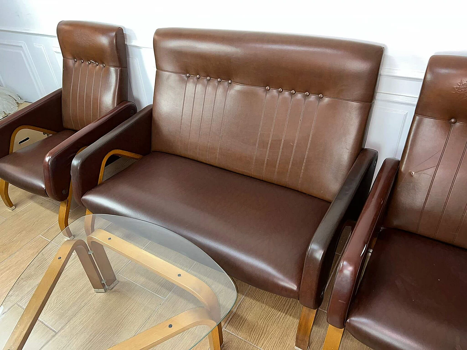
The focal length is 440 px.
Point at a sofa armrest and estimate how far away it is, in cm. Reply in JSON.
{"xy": [361, 243], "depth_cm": 141.5}
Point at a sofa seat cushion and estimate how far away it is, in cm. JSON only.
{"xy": [220, 216], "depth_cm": 178.9}
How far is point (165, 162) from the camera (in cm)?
215.2
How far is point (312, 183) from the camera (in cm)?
188.7
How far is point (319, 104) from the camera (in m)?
1.823
